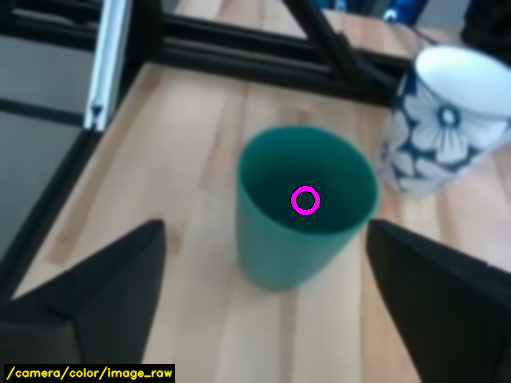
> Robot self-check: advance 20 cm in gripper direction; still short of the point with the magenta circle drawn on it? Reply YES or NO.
NO.
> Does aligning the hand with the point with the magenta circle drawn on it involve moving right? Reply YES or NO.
YES.
